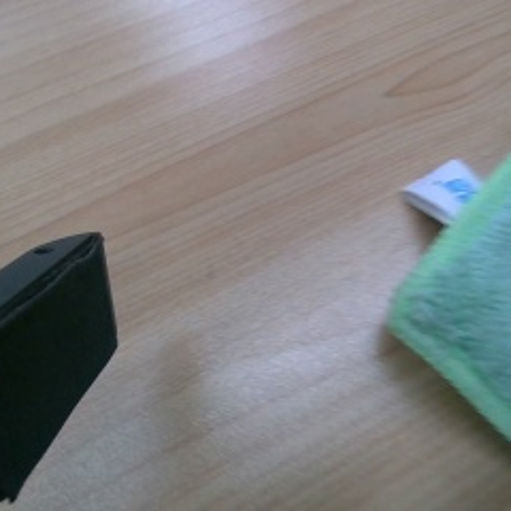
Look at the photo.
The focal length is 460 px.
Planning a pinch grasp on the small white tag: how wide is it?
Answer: 0.6 inches
